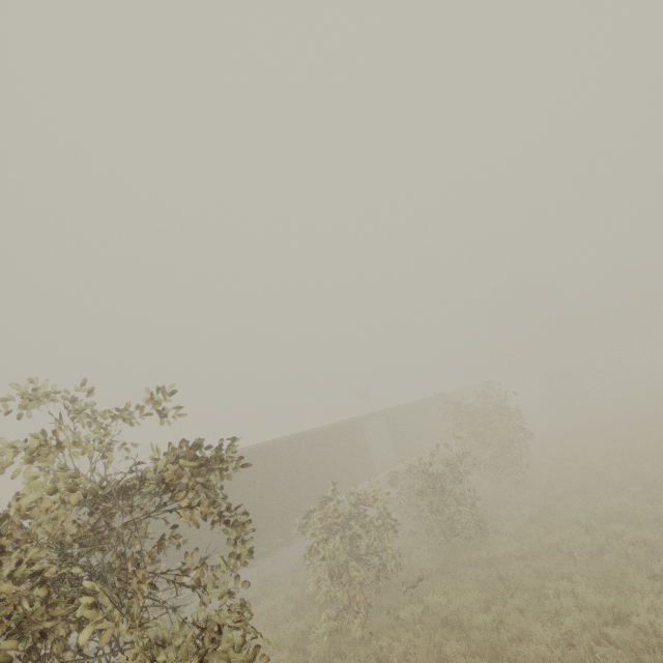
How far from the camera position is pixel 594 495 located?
1266cm

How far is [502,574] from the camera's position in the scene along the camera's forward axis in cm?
919

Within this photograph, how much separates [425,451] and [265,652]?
2063 cm

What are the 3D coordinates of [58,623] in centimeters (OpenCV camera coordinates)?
(-263, 281, 320)

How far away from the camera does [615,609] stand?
23.5 ft

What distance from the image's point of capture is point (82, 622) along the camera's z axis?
3535 millimetres

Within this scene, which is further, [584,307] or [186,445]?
[584,307]

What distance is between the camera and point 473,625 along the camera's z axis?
7.61 meters

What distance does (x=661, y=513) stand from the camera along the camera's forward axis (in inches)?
392

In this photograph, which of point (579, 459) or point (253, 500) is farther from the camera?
point (579, 459)

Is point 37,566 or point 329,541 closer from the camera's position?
point 37,566

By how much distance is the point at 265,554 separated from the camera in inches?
613

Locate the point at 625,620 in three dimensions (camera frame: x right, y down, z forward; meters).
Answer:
(6.22, 6.11, 7.02)

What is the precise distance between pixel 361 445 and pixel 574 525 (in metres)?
12.1

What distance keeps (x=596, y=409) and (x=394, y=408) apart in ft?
68.7

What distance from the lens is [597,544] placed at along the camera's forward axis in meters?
9.77

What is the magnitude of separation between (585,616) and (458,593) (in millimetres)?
3002

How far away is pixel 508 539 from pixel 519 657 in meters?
4.81

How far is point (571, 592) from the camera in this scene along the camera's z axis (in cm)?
853

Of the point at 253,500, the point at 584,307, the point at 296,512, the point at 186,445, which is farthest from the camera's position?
the point at 584,307

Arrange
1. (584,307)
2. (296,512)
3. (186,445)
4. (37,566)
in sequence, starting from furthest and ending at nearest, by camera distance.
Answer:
(584,307) → (296,512) → (186,445) → (37,566)

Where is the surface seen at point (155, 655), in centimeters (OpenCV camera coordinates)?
(-186, 343, 351)
